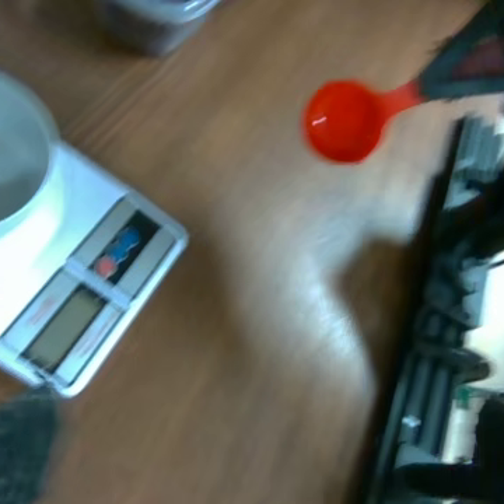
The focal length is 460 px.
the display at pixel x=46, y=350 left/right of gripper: Left
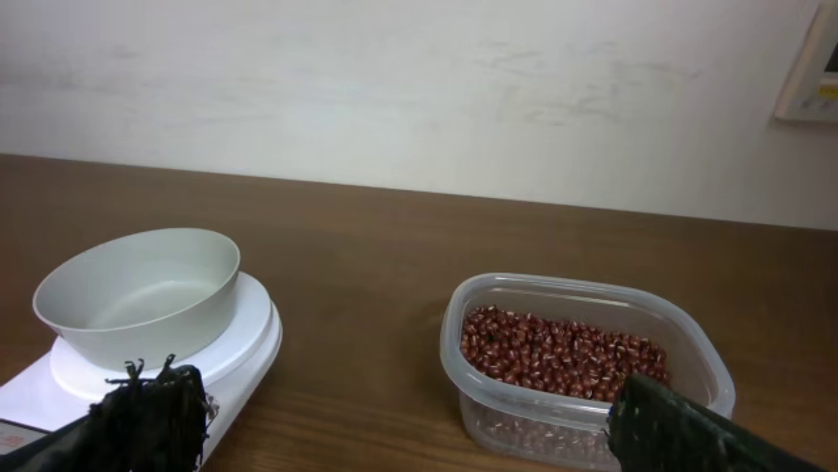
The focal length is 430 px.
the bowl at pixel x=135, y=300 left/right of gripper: Left
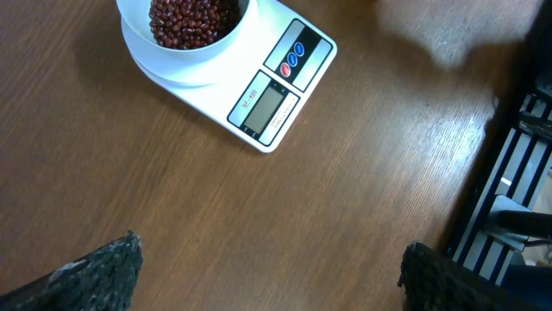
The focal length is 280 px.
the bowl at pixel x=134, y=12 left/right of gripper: Left
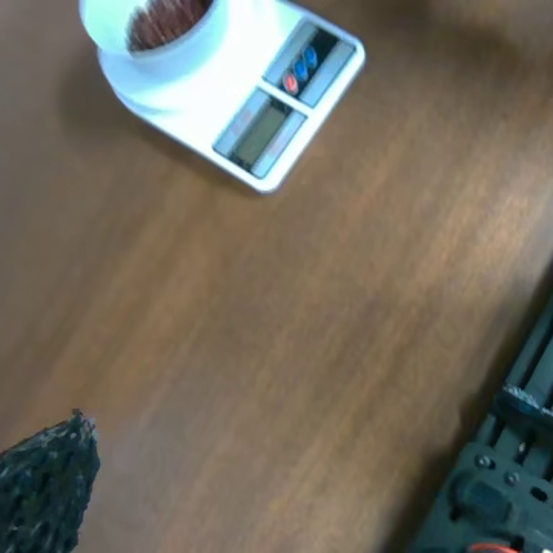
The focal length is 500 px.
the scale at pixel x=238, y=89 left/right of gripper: Left
